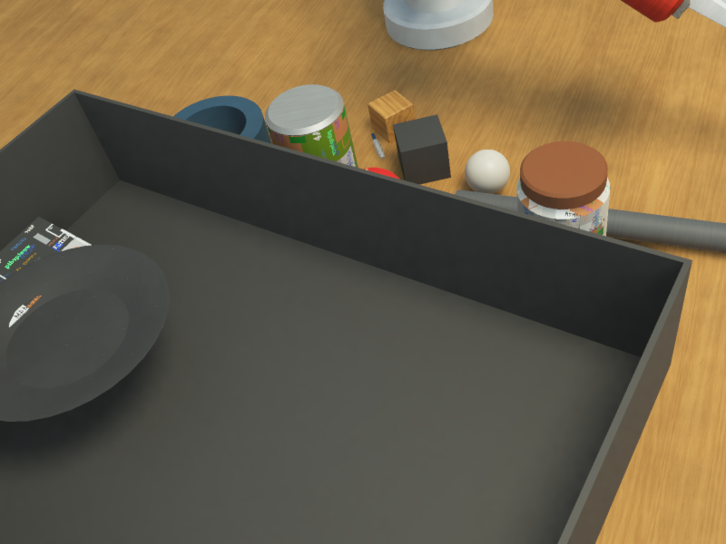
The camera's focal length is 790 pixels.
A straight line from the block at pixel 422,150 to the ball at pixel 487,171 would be 6.8 cm long.
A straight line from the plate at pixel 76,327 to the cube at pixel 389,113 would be 37.6 cm long.
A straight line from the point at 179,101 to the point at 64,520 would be 53.8 cm long.
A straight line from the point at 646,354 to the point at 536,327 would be 17.3 cm long.
